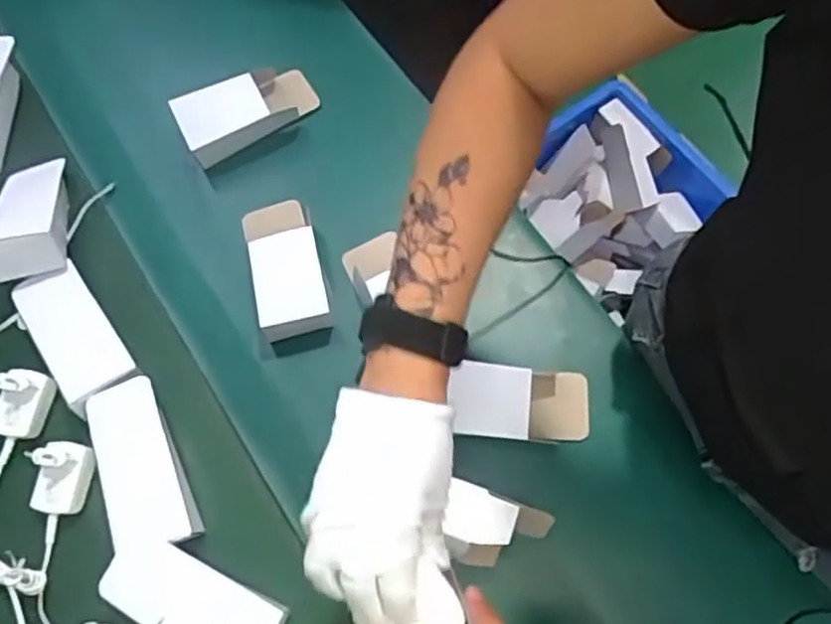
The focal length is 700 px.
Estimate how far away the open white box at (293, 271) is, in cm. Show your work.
Edge pixels: (270, 205), (298, 335)
Physical span: about 12.9 cm
Span in pixels = sqrt((298 - 270)^2 + (335 - 205)^2) = 133 px
Distance from the camera = focal length * physical span / span in pixels = 700 * 12.9 / 133 = 67.9 cm
